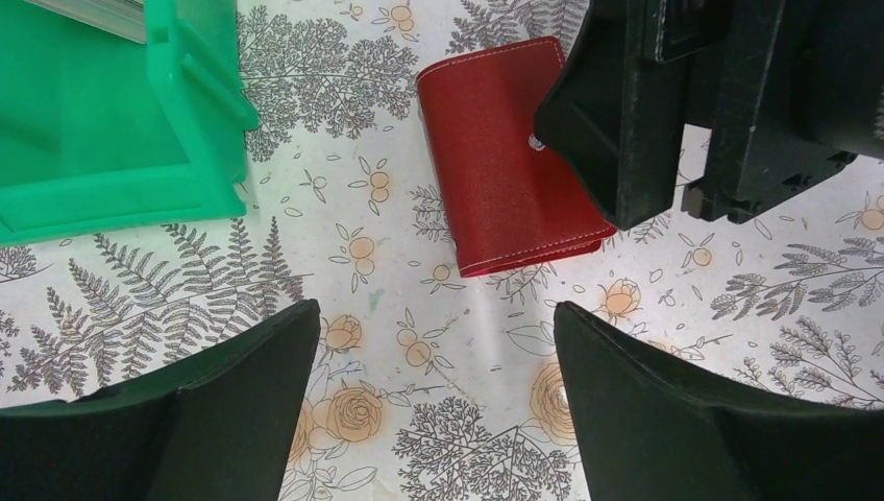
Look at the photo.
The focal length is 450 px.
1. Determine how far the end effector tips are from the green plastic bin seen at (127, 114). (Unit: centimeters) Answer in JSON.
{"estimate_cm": 21.9}
